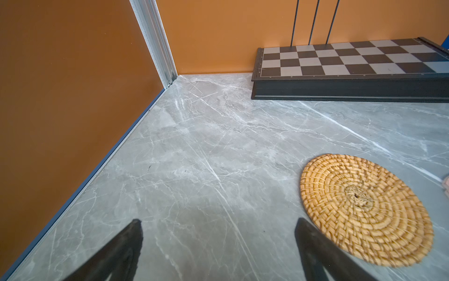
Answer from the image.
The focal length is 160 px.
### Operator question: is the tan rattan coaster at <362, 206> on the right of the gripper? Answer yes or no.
Yes.

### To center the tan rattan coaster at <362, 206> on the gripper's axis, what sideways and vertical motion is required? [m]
0.146 meters right, then 0.040 meters down.

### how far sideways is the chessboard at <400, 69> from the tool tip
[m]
0.287 meters right.

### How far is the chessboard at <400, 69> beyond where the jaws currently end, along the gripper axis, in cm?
Roughly 19.9 centimeters.

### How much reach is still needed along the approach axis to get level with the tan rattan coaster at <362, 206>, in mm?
Roughly 49 millimeters.

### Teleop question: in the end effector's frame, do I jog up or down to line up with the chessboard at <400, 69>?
Up.

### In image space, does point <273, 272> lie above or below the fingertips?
Below.

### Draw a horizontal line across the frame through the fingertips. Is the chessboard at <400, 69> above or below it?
Above.

